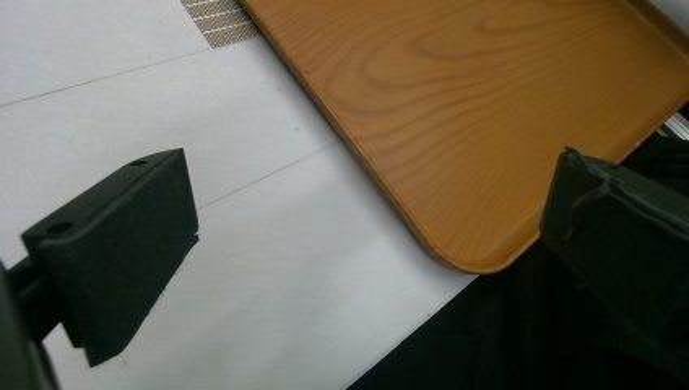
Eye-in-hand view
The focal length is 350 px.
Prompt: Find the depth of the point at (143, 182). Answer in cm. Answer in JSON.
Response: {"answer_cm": 7.0}

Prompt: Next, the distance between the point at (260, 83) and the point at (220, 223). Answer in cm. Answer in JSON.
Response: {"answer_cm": 9.1}

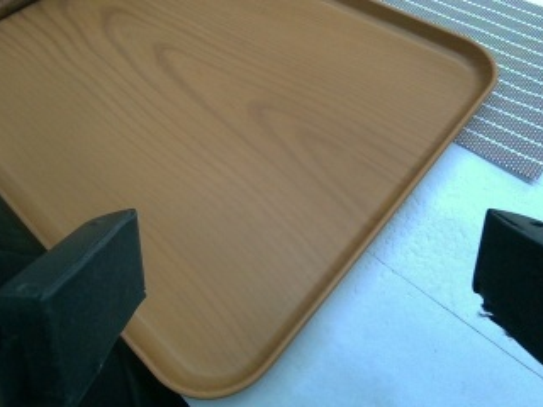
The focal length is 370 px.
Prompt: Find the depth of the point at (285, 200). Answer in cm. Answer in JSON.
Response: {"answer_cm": 20.2}

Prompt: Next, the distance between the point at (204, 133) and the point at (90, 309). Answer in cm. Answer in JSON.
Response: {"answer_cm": 17.2}

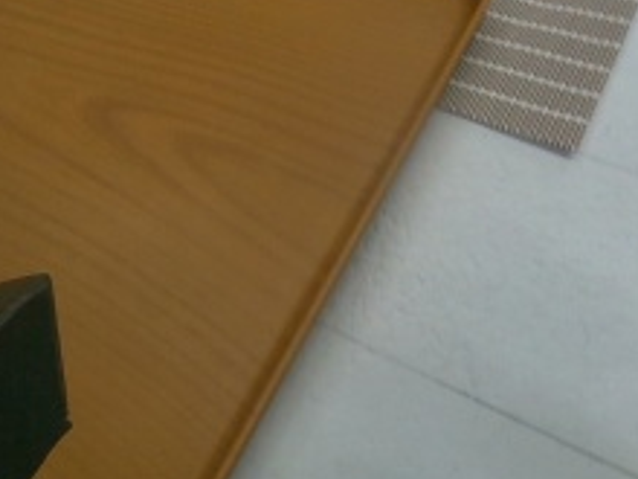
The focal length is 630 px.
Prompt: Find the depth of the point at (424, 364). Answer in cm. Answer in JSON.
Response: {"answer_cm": 17.9}

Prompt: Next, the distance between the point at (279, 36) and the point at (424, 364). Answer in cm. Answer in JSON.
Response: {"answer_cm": 13.4}

